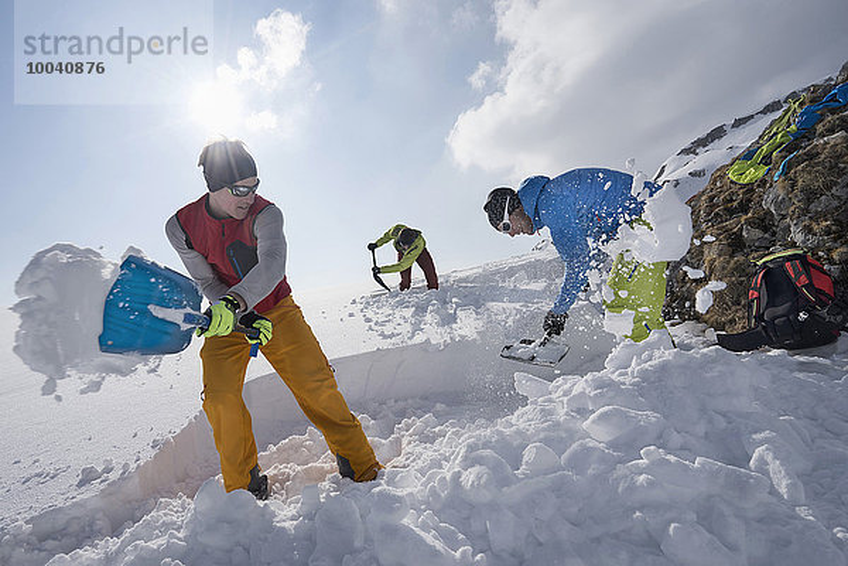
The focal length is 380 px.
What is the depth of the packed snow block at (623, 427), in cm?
146.3
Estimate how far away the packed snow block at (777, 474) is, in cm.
125.1
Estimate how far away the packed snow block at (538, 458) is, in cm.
133.8
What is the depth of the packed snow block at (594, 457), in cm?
134.9
